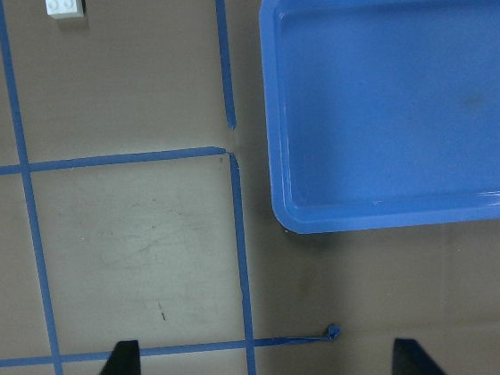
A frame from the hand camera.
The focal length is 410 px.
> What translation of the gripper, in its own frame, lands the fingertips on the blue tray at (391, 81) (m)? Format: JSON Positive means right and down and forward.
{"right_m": 0.161, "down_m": -0.152, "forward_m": 0.318}
